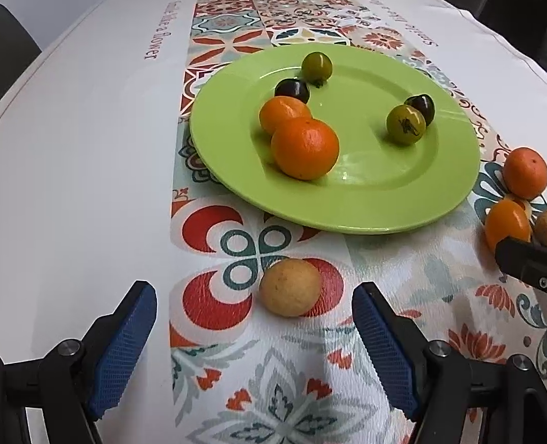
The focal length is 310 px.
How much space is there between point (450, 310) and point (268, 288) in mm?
103

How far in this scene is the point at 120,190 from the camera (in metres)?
0.20

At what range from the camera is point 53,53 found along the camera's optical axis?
37.8 cm

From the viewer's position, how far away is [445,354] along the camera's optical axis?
0.07 meters

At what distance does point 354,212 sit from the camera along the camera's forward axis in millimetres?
165

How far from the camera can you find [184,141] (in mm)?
225

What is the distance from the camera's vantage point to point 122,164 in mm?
213

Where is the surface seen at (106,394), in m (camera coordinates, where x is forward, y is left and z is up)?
(0.067, 0.044, -0.048)

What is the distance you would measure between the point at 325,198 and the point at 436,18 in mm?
525

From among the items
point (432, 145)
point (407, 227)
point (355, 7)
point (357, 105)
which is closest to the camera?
point (407, 227)

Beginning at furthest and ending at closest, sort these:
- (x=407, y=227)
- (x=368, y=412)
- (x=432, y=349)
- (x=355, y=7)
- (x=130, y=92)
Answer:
(x=355, y=7)
(x=130, y=92)
(x=407, y=227)
(x=368, y=412)
(x=432, y=349)

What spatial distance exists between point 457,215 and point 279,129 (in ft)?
0.43

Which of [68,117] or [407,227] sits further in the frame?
[68,117]

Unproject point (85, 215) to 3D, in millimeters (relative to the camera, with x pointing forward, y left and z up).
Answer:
(187, 128, 3)

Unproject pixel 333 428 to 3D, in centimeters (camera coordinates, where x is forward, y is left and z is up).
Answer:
(11.9, -2.9, -9.5)

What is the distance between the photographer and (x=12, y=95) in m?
0.30

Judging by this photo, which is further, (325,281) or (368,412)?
(325,281)

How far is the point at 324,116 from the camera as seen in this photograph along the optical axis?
0.762 feet

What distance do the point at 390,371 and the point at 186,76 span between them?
12.03 inches

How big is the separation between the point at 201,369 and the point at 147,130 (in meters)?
0.19

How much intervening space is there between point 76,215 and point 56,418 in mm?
172

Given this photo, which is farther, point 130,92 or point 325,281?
point 130,92

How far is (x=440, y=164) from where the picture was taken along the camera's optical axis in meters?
0.19
